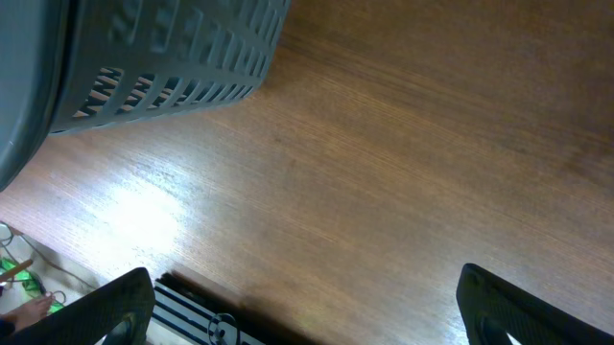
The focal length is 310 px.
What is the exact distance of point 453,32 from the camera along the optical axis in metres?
0.301

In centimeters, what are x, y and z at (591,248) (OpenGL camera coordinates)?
(27.9, -7.5, -30.4)

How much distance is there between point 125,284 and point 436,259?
1.066 feet

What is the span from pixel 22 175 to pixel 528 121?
2.117ft

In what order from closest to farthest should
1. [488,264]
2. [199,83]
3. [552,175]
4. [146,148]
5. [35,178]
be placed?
1. [199,83]
2. [552,175]
3. [488,264]
4. [146,148]
5. [35,178]

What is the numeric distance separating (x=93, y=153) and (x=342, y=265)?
14.06 inches

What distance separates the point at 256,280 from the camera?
0.391 meters

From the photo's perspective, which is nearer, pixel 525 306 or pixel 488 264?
pixel 525 306

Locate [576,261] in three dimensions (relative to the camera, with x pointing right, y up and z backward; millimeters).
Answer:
(269, -88, -309)

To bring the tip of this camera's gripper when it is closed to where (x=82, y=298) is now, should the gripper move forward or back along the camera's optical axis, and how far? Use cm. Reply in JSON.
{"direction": "back", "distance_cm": 2.3}

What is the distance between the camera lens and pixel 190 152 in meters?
0.382

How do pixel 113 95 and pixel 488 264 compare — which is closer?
pixel 113 95

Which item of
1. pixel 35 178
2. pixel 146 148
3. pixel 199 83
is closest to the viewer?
pixel 199 83

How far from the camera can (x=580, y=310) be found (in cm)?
31.5

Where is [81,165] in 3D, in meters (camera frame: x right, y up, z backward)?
(-0.309, 0.011, -0.420)

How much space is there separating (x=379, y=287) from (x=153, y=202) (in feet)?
0.994

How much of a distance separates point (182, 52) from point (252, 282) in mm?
307

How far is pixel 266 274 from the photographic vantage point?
38.6cm

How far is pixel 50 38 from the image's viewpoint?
90 mm

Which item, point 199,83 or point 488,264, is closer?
point 199,83

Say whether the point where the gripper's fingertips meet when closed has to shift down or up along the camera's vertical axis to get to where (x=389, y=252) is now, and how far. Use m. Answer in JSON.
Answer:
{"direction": "down", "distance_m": 0.055}

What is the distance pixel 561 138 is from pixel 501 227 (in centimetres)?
10.2

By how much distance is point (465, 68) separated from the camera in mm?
304

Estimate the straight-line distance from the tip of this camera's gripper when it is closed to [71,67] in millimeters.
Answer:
103

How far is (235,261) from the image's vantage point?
393 mm

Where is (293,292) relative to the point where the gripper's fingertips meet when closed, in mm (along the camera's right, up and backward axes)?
(-17, -114, -287)

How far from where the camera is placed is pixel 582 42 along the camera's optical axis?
28.0cm
